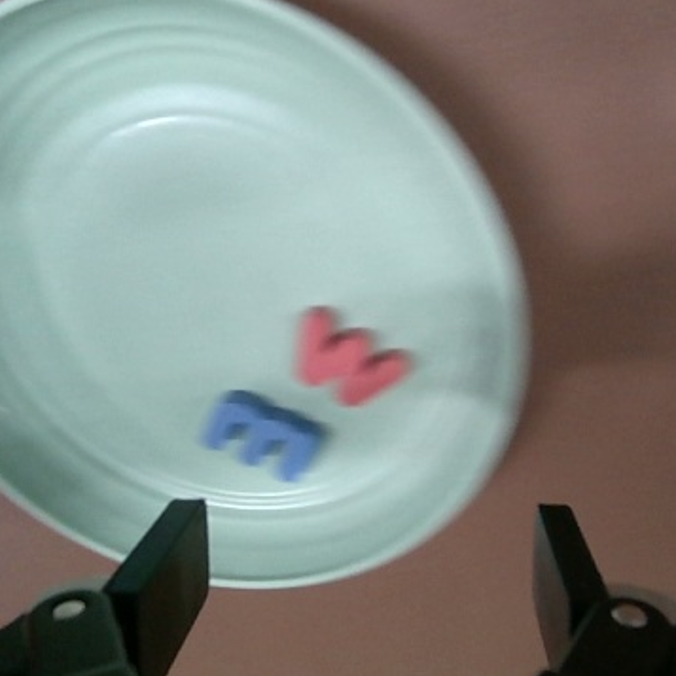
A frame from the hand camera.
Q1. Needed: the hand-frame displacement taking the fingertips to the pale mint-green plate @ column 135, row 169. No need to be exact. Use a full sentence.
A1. Move the gripper 76 mm to the left, 90 mm up and 68 mm forward.

